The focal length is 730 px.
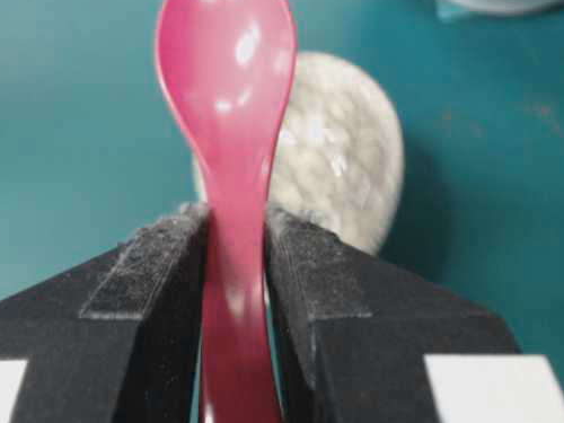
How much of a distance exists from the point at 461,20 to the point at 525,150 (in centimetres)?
6.3

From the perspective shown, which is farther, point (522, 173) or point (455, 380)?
point (522, 173)

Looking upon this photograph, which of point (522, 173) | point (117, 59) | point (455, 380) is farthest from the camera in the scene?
point (117, 59)

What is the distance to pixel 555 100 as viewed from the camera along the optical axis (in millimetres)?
254

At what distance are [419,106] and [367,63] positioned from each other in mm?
28

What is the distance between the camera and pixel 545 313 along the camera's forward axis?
21.4 centimetres

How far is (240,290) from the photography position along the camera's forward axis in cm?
15.5

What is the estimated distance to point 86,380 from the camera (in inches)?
3.03

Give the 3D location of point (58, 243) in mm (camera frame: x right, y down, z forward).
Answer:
(-75, 11, 244)

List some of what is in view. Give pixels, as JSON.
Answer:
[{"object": "spoon", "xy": [227, 56]}]

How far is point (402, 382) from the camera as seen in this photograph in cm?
7.9

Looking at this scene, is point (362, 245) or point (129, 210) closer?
point (362, 245)

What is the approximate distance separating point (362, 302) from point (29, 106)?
0.218 meters

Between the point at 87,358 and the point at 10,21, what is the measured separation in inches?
10.32

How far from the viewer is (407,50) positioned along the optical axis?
10.74 inches

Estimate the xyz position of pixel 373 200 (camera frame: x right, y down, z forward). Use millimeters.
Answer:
(27, -3, 216)

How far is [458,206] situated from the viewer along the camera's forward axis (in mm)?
236

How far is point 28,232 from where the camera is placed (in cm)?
24.8
